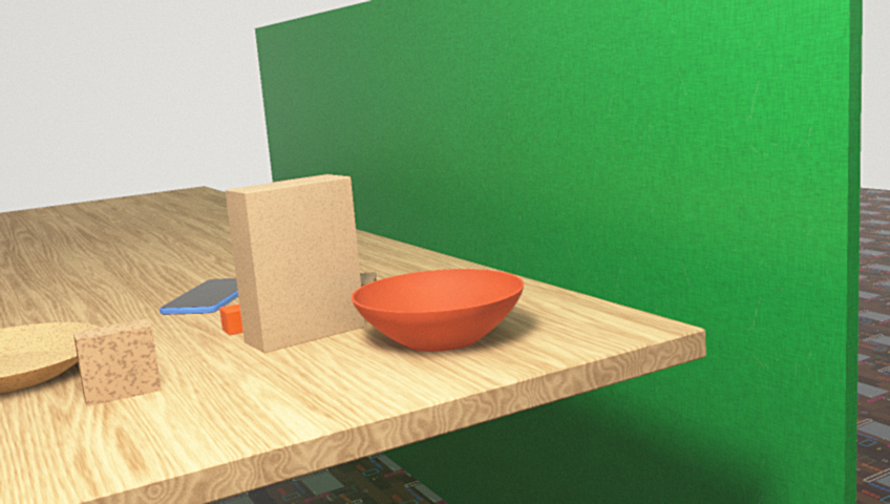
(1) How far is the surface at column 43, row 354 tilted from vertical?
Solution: 88 degrees
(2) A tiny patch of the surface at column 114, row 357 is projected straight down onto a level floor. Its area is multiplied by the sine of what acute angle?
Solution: 0 degrees
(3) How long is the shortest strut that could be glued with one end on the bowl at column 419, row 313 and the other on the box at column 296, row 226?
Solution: 2.0 cm
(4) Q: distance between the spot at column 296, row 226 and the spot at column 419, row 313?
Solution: 18.0 cm
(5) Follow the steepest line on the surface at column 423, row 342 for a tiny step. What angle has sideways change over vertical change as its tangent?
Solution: 50 degrees
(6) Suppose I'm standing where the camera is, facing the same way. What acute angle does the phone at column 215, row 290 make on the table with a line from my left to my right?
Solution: 81 degrees
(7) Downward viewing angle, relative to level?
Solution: 11 degrees
